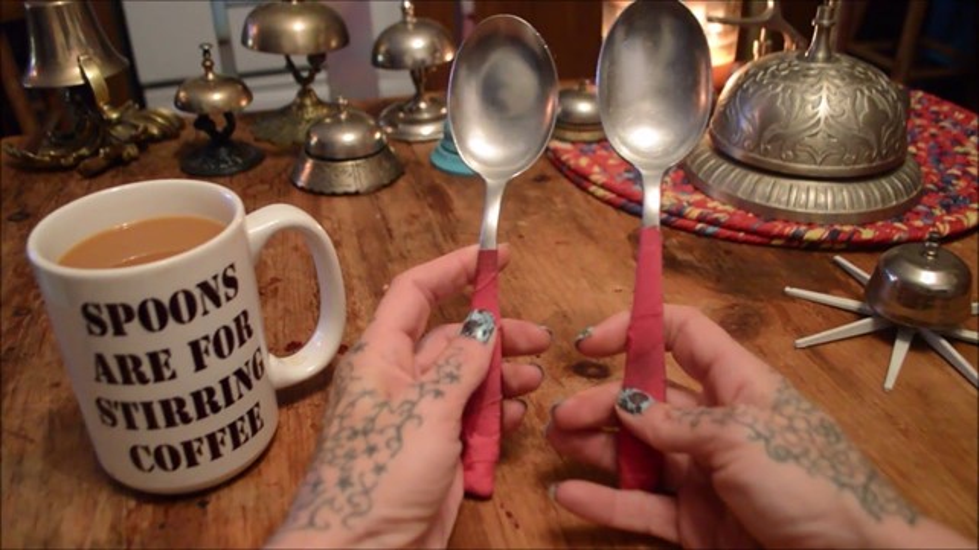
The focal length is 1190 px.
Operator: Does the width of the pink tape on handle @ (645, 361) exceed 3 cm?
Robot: No
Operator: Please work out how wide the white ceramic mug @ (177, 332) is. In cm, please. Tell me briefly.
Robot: The white ceramic mug @ (177, 332) measures 12.1 cm across.
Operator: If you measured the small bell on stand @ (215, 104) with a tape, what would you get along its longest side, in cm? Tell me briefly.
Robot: The real-world length of the small bell on stand @ (215, 104) comes to approximately 8.1 cm.
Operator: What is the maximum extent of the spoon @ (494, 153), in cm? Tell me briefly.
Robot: Tip to tip, the spoon @ (494, 153) measures about 22.5 cm.
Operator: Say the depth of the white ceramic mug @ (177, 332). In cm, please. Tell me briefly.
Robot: Along the camera's viewing axis, the white ceramic mug @ (177, 332) is 45.0 cm out.
